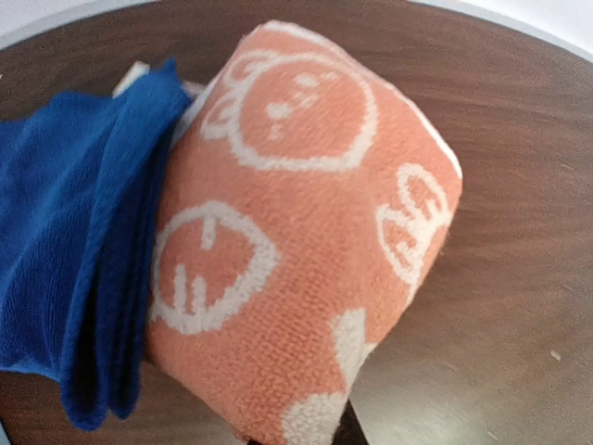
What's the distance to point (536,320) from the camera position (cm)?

18.0

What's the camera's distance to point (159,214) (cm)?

7.9

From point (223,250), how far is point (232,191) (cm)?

1.4

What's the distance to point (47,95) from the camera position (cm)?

13.8

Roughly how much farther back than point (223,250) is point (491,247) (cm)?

10.9

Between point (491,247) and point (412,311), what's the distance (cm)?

7.2

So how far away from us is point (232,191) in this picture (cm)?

7.1

